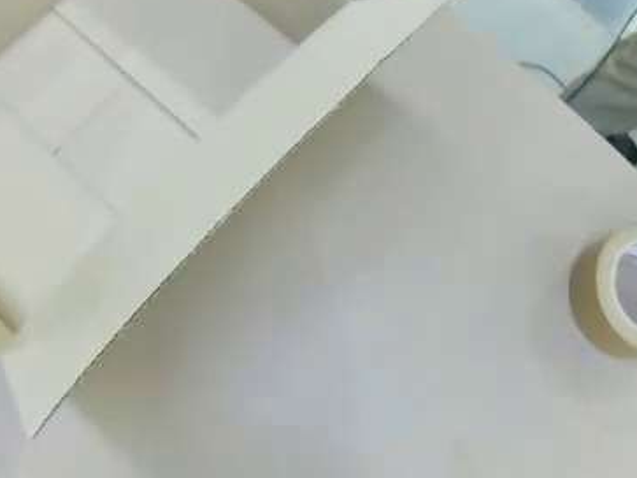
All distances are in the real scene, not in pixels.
Any idea how far the point at (81,136) is from the point at (522,350)? Tell me briefly.
roughly 16.3 inches

How far from the camera would you say the point at (620,166) is? Tell me briefly.
Depth: 22.3 inches.

Tell me the distance from the viewpoint to the point at (4,438). Tell me briefly.
It's 17.4 inches away.

Need depth of the point at (522,350) from the camera. Tell me briefly.
Estimated at 20.0 inches.

Compared to the point at (106,310), how much farther from the lens is the point at (81,136)? Tell me briefly.
About 8.3 inches further away.

